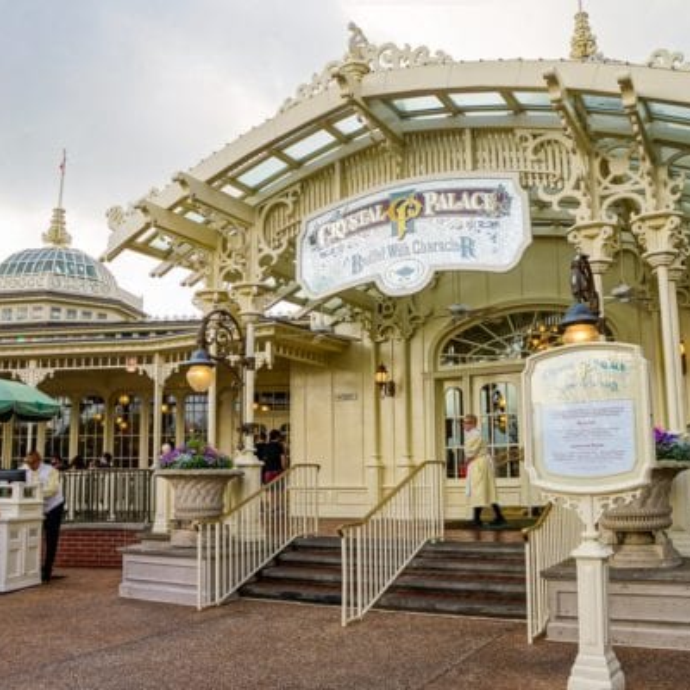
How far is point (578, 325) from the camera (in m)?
4.930
